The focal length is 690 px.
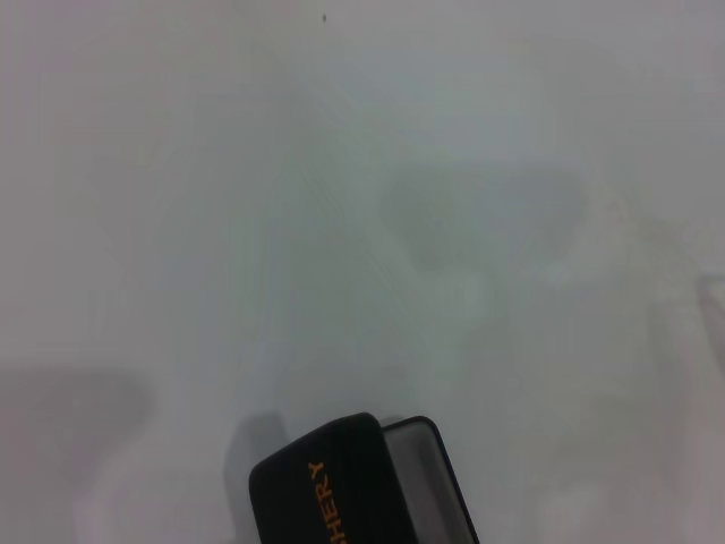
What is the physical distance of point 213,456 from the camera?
281 millimetres

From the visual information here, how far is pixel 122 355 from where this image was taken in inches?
11.46

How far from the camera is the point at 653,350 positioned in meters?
0.337

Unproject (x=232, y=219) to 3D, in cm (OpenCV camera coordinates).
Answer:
(-5.7, -2.6, 32.4)

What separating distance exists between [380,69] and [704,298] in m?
0.206

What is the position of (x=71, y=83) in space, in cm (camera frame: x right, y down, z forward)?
(-13.7, -9.3, 33.8)

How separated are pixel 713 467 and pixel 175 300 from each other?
25.5cm

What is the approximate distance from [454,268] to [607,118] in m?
0.138

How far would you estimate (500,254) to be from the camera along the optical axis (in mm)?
343

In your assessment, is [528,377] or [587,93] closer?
[528,377]

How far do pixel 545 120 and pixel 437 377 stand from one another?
0.538 ft

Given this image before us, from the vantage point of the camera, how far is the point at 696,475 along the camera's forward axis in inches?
12.40

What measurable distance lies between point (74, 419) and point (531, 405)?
0.196 meters

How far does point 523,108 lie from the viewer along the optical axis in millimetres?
383

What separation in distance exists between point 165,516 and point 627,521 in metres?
0.193

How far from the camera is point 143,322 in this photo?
298 millimetres

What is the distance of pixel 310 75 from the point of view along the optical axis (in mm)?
365

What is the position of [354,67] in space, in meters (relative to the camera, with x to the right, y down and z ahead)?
(0.000, -0.112, 0.373)

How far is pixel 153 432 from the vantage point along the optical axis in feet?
0.922

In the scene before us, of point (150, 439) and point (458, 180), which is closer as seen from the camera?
point (150, 439)

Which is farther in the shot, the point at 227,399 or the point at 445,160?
the point at 445,160
